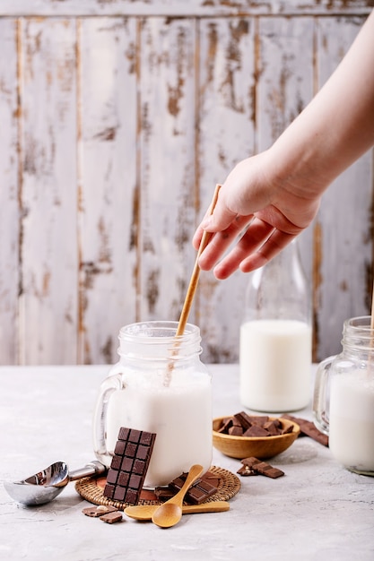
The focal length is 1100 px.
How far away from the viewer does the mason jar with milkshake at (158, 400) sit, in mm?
853 mm.

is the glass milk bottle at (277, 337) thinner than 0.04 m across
No.

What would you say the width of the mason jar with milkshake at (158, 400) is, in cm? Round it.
9 cm.

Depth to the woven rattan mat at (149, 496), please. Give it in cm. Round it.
85 cm.

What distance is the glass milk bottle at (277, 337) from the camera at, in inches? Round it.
44 in.

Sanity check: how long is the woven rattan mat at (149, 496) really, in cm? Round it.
13 cm.

